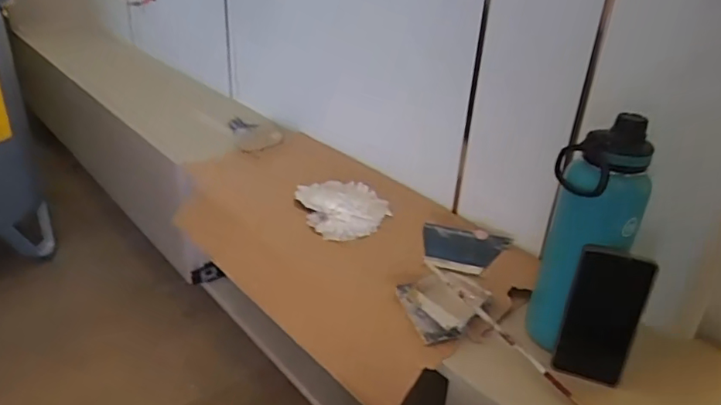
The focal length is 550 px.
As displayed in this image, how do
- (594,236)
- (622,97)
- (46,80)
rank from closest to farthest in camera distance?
(594,236), (622,97), (46,80)

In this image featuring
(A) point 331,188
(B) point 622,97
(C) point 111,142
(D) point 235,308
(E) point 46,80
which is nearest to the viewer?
(B) point 622,97

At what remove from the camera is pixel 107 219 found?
170.6cm

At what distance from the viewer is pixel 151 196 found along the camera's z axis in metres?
1.239

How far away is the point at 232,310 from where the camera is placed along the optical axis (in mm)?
1111

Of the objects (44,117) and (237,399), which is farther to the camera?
(44,117)

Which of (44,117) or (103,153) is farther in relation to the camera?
(44,117)

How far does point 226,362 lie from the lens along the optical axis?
4.181 feet

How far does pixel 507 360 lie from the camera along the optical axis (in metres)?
0.684

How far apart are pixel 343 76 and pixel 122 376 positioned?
88.3 centimetres

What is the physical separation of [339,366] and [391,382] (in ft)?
0.246

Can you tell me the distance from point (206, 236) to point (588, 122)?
1.976 feet

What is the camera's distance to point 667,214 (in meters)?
0.692

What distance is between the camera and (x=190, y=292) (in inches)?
57.38

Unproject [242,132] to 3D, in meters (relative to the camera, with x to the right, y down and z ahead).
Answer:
(-0.256, -0.152, 1.188)

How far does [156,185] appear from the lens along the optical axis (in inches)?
47.05

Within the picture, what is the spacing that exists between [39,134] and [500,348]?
1697 millimetres

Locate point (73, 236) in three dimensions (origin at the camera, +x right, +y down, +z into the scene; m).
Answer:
(-0.877, 0.103, 1.677)

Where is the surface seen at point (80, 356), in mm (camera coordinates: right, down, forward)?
(-640, 353, 1254)

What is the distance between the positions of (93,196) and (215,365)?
0.793 metres

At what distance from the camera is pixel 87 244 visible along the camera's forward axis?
167.0 centimetres

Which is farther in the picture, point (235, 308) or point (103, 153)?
point (103, 153)

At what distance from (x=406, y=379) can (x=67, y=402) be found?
2.979ft
